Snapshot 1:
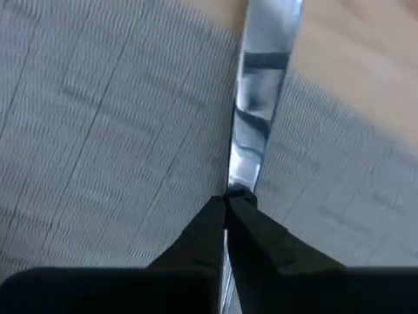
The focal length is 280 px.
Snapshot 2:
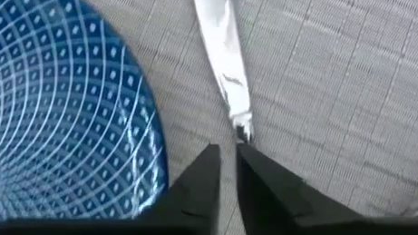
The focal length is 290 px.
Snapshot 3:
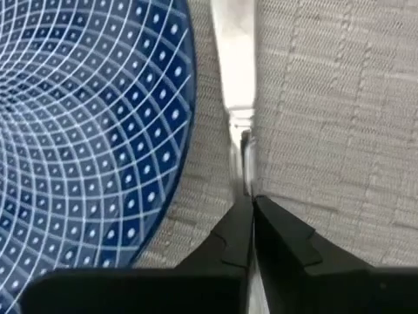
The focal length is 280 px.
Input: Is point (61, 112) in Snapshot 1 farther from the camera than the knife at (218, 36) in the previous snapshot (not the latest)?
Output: no
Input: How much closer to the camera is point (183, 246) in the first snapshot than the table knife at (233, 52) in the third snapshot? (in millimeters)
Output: 53 mm
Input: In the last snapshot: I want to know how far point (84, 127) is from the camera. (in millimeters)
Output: approximately 125 mm
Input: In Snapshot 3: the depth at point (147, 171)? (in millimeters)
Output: approximately 121 mm
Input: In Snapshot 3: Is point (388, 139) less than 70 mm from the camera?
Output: no
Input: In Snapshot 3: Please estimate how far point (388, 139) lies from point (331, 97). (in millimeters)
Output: approximately 29 mm
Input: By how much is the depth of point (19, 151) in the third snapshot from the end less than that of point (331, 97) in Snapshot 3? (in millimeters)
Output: 25 mm
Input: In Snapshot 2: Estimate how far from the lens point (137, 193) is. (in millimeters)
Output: approximately 145 mm
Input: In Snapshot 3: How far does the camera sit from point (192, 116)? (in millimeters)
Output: approximately 121 mm
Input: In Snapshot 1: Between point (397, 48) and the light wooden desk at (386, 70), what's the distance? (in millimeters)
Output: approximately 9 mm
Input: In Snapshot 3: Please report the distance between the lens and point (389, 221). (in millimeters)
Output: approximately 114 mm
